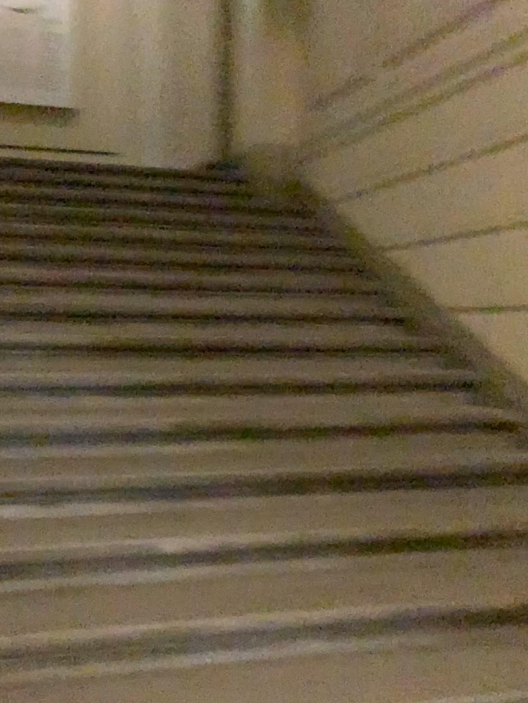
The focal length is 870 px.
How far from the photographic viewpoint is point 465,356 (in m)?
4.03

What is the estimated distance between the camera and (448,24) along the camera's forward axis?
14.4 ft

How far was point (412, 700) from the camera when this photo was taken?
7.12 feet

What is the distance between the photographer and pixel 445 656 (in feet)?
7.74

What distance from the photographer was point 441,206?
4.37 m

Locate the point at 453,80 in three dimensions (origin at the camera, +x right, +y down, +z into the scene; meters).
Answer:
(0.91, -1.30, 4.33)

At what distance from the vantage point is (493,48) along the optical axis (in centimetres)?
402

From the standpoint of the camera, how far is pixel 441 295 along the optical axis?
4336 mm

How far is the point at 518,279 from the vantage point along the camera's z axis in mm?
3798

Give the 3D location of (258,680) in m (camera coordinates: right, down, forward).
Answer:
(-0.01, 0.82, 2.13)

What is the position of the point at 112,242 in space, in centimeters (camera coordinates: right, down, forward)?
(-81, -58, 463)

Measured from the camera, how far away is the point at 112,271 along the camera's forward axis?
432cm
